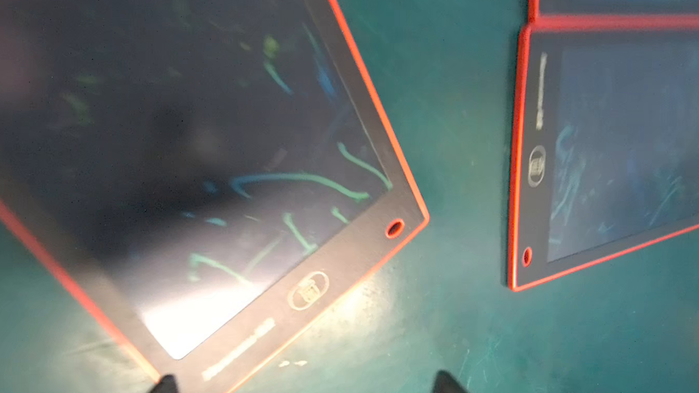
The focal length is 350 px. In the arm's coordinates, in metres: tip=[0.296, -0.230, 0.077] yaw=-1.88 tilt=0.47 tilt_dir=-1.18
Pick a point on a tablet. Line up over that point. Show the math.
Tablet: at (84, 7)
Where the gripper would land: (253, 274)
Offset right in the image ≈ -0.055 m
Offset up in the image ≈ 0.099 m
Image right, in the arm's axes = (cos(yaw), sin(yaw)) = (cos(-1.88), sin(-1.88)) = (-0.304, -0.953)
Image up, in the arm's axes = (-sin(yaw), cos(yaw)) = (0.953, -0.304)
Move = offset right × image right + offset up × image up = -0.055 × (-0.304, -0.953) + 0.099 × (0.953, -0.304) = (0.111, 0.022) m
New position = tip + move = (0.296, -0.230) + (0.111, 0.022) = (0.407, -0.208) m
Length of the move = √(0.111² + 0.022²) = 0.113 m
Lined up to begin with (within 0.02 m)? 0.113 ≥ 0.02, so no
